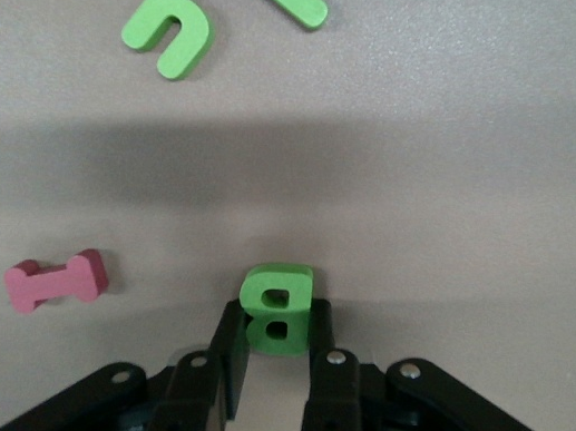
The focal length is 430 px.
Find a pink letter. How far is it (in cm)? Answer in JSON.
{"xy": [56, 281], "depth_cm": 14.6}
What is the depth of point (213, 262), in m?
0.153
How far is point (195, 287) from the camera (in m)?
0.154
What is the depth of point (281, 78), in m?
0.143
